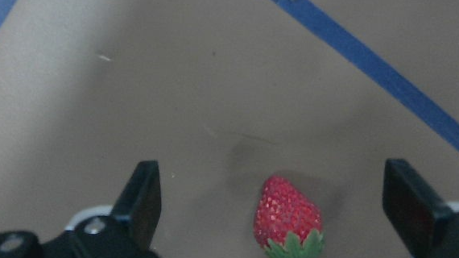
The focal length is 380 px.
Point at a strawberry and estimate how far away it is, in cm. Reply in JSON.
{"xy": [287, 230], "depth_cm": 16.9}
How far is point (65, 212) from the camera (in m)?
0.20
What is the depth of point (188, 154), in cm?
18.5
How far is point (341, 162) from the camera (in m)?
0.18
